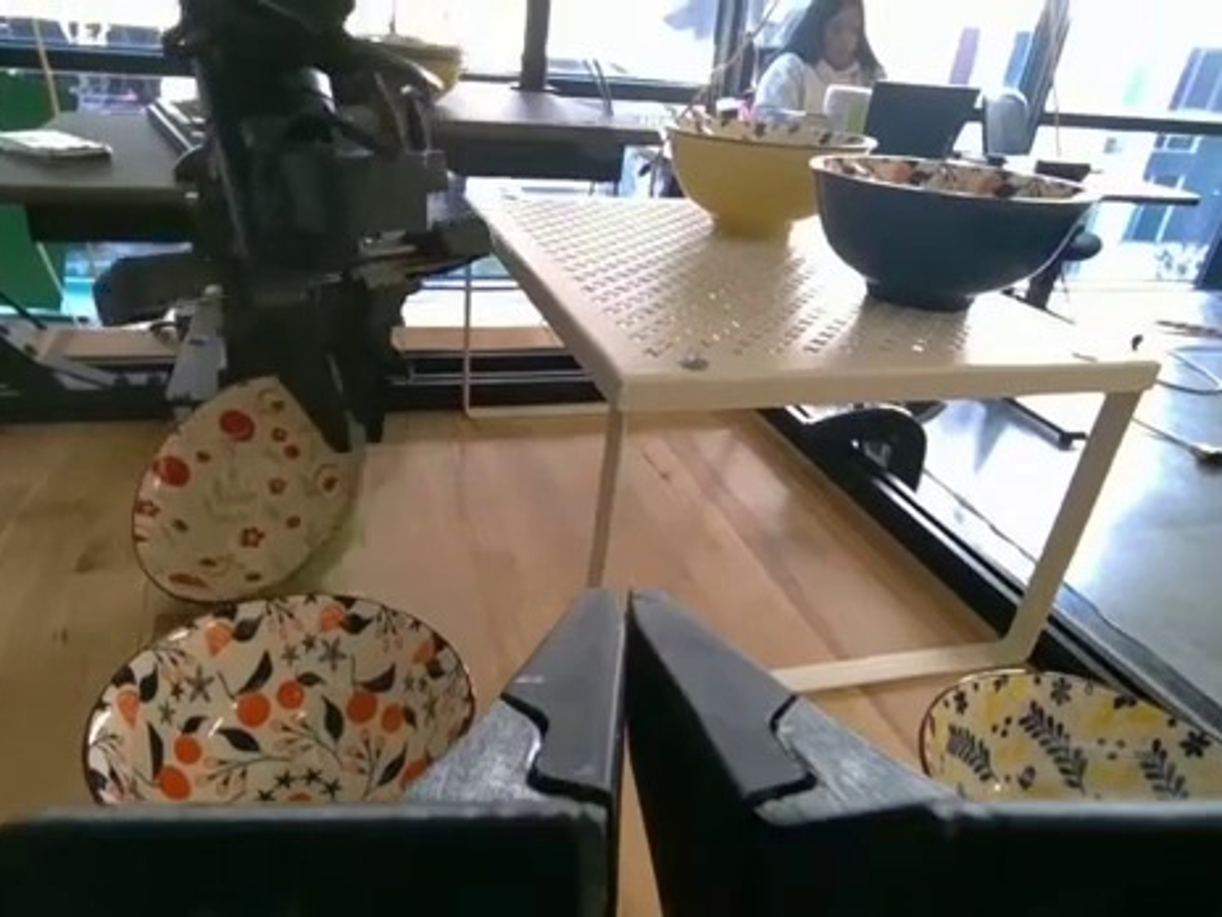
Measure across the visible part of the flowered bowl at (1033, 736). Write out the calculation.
True span ≈ 10.5 cm
Opposite edges: (920, 736), (1212, 736)
Span in pixels = 1212 - 920 = 292 px
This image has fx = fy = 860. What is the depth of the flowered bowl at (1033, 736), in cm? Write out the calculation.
Distance = focal length * true span / span in pixels = 860 * 10.5 / 292 = 30.9 cm
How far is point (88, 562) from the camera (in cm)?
42.9
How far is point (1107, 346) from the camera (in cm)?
35.0
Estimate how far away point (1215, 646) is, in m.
1.83
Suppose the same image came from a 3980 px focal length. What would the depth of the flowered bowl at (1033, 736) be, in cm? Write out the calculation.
Distance = focal length * true span / span in pixels = 3980 * 10.5 / 292 = 143.1 cm
